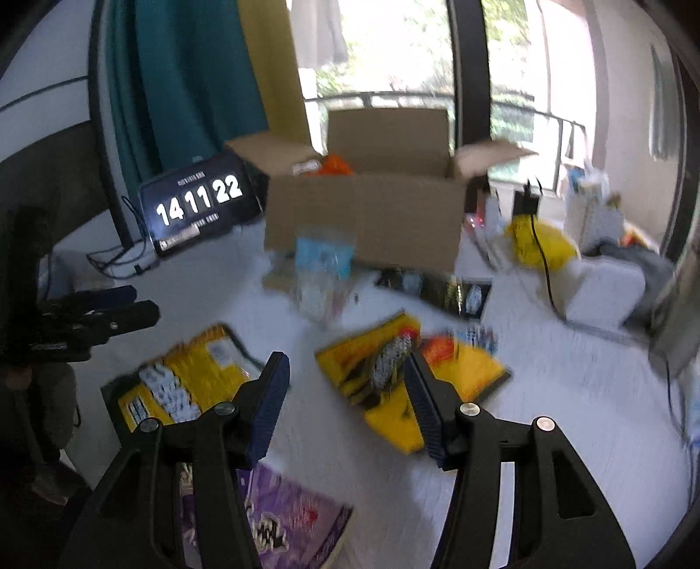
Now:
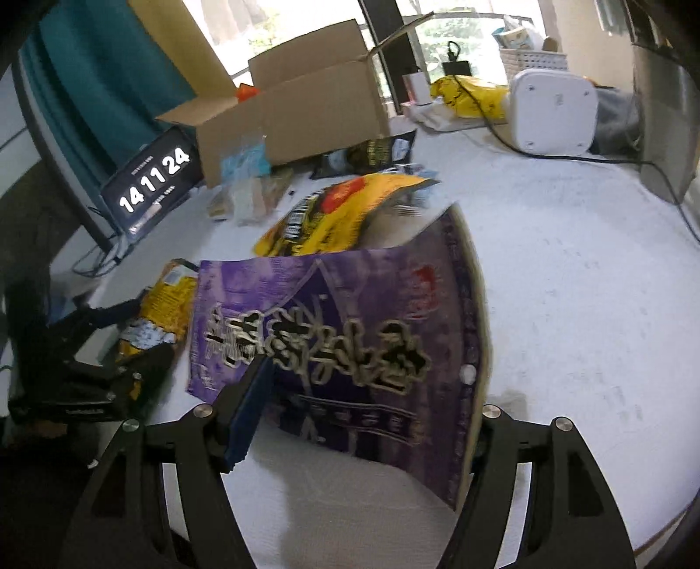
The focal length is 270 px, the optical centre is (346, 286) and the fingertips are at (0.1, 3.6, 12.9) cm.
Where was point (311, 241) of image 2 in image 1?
[393, 404]
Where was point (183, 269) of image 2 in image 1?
[233, 350]
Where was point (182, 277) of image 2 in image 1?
[232, 362]
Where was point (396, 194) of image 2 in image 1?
[482, 388]
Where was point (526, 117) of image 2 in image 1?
[583, 297]
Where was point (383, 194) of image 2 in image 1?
[476, 386]
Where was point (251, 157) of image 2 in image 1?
[336, 258]
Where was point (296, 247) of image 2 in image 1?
[379, 403]
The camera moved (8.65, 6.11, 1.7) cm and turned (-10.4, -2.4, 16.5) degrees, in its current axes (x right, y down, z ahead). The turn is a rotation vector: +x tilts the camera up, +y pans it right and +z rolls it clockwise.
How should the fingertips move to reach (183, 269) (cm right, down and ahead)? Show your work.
Same point in image 1: (233, 350)
Lens distortion: too large to triangulate
Depth ~ 24.3 cm
Right of the camera ~ -16.9 cm
Down from the camera ~ -1.8 cm
From the fingertips = (right, down, depth) - fingertips = (-16.9, -1.8, 24.3) - (0.1, 3.6, 12.9) = (-17.0, -5.4, 11.4) cm
Would closing now pinch that exact spot? no
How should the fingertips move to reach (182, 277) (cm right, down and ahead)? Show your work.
Same point in image 1: (232, 362)
Lens distortion: too large to triangulate
Depth ~ 23.1 cm
Right of the camera ~ -16.2 cm
Down from the camera ~ -0.9 cm
From the fingertips = (right, down, depth) - fingertips = (-16.2, -0.9, 23.1) - (0.1, 3.6, 12.9) = (-16.3, -4.5, 10.2) cm
Would closing now pinch that exact spot? no
